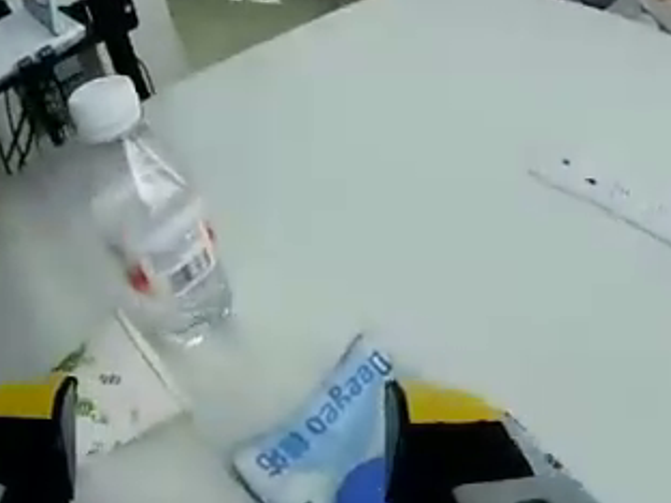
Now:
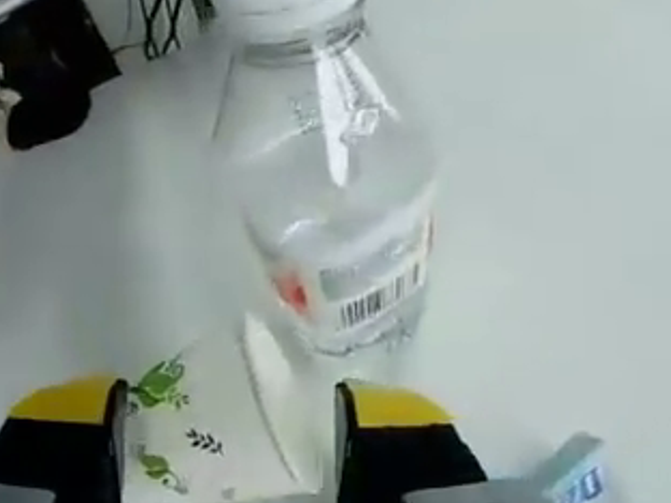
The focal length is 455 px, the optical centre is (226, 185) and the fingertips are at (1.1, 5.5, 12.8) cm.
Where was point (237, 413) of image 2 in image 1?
[127, 357]
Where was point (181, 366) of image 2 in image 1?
[85, 344]
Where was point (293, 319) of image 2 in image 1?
[140, 300]
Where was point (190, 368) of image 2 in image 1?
[90, 340]
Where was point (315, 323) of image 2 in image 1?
[155, 296]
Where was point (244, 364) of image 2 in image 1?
[124, 330]
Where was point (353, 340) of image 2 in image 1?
[184, 306]
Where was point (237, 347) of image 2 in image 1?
[117, 322]
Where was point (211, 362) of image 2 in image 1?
[103, 333]
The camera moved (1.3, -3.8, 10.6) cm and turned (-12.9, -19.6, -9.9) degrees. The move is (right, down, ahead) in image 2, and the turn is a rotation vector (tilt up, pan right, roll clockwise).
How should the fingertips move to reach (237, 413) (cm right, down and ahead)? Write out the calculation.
Match in image 1: (127, 357)
Lens distortion: significant, but it mostly cancels in the depth
Without the rotation = (127, 357) rotated by (12.9, 19.6, 9.9) degrees = (268, 240)
Disparity in y = 240 - 413 = -173 px
Pixels from centre = 240 - 185 = 55 px
Depth = (focal length × move down - pixels from centre × move ahead) / disparity = (455 × (-3.8) - 55 × 10.6) / (-173) = (-1729 - 583) / (-173) = -2312 / (-173) = 13.4 cm
Right of the camera ≈ 0.4 cm
Down from the camera ≈ 7.4 cm
Offset = (right, down, depth) - fingertips = (0.4, 7.4, 13.4) - (1.1, 5.5, 12.8) = (-0.7, 1.9, 0.6) cm
Between the fingers? no
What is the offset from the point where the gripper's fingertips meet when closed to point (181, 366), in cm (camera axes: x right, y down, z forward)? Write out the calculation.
Match in image 1: (85, 344)
Lens distortion: significant, but it mostly cancels in the depth
Without the rotation = (85, 344) rotated by (12.9, 19.6, 9.9) degrees = (233, 219)
Disparity in y = 219 - 366 = -147 px
Pixels from centre = 219 - 185 = 34 px
Depth = (focal length × move down - pixels from centre × move ahead) / disparity = (455 × (-3.8) - 34 × 10.6) / (-147) = (-1729 - 360.4) / (-147) = -2089.4 / (-147) = 14.2 cm
Right of the camera ≈ -1.5 cm
Down from the camera ≈ 6.0 cm
Offset = (right, down, depth) - fingertips = (-1.5, 6.0, 14.2) - (1.1, 5.5, 12.8) = (-2.6, 0.5, 1.4) cm
Between the fingers? maybe
